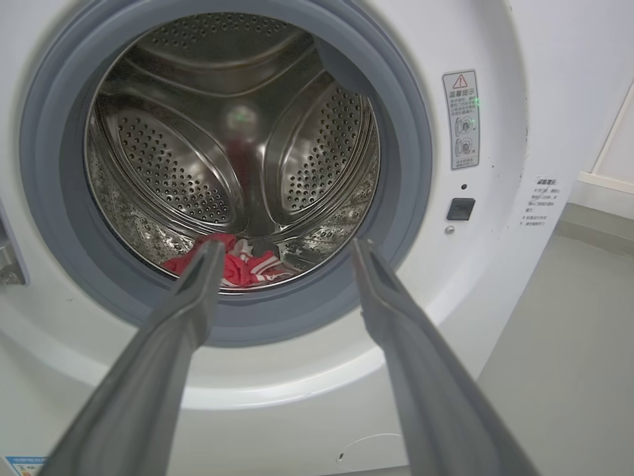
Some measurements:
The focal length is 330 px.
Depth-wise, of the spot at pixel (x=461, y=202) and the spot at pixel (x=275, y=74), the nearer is the spot at pixel (x=461, y=202).
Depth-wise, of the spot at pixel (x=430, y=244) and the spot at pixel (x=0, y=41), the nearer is the spot at pixel (x=0, y=41).
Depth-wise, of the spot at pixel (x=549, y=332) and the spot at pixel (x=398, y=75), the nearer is the spot at pixel (x=398, y=75).
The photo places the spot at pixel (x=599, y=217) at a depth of 153.8 centimetres.
